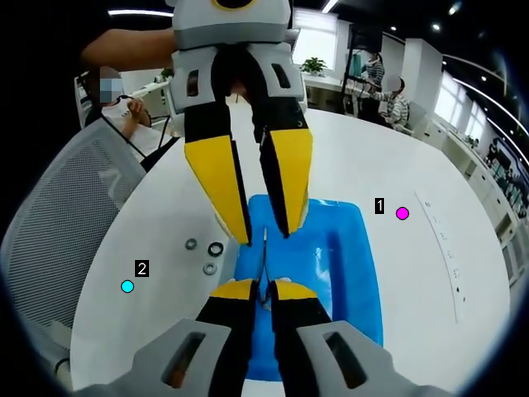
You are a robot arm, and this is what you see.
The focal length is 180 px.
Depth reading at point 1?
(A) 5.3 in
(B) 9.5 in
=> (B)
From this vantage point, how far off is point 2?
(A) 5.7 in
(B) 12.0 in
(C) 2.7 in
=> (A)
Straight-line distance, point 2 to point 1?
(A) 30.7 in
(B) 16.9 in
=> (B)
